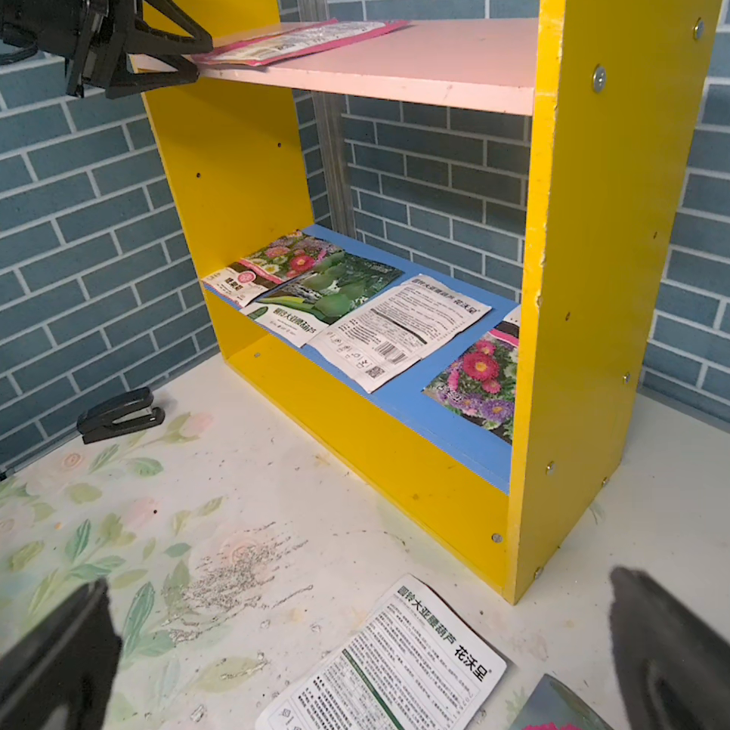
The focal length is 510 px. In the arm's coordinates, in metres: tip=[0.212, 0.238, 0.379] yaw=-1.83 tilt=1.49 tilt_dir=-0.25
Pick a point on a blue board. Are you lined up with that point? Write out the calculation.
Blue board: pixel (402, 401)
Where the gripper would land if lowered straight down: below the image
Offset right in the image ≈ 0.020 m
Offset up in the image ≈ 0.299 m
Image right, in the arm's axes = (cos(yaw), sin(yaw)) = (cos(-1.83), sin(-1.83)) = (-0.256, -0.967)
Image up, in the arm's axes = (-sin(yaw), cos(yaw)) = (0.967, -0.256)
Move = offset right * image right + offset up * image up = 0.020 * (-0.256, -0.967) + 0.299 * (0.967, -0.256) = (0.284, -0.096) m
Target = tip + move = (0.212, 0.238) + (0.284, -0.096) = (0.496, 0.142) m
Distance to move = sqrt(0.284^2 + (-0.096)^2) = 0.300 m
Lined up (within 0.02 m)? 0.300 >= 0.02, so no
